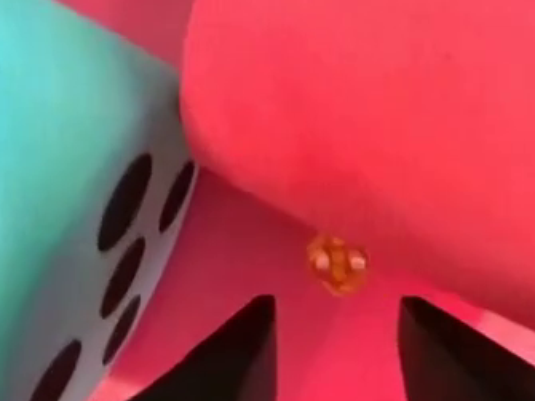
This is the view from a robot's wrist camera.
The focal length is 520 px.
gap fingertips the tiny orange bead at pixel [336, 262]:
21 mm.
